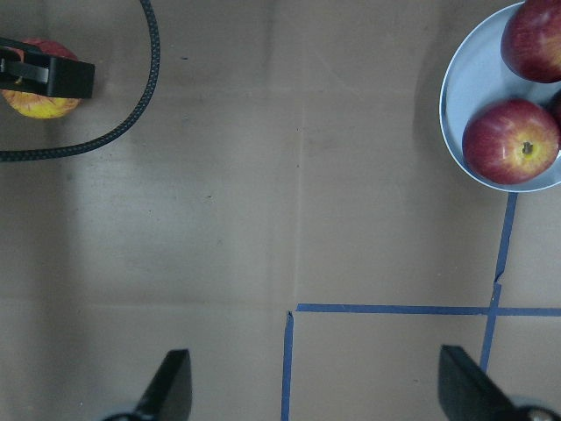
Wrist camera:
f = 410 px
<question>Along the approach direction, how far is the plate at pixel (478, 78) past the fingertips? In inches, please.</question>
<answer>Approximately 10.4in.</answer>
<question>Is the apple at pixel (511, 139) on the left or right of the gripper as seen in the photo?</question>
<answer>Right.</answer>
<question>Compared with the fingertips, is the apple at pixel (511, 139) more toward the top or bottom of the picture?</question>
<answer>Top.</answer>
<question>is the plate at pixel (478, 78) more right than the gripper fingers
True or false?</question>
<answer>True.</answer>
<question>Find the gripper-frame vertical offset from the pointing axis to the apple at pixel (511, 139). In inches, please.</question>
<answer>3.9in up.</answer>
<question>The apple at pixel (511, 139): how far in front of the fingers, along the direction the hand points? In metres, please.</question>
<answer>Approximately 0.211m.</answer>
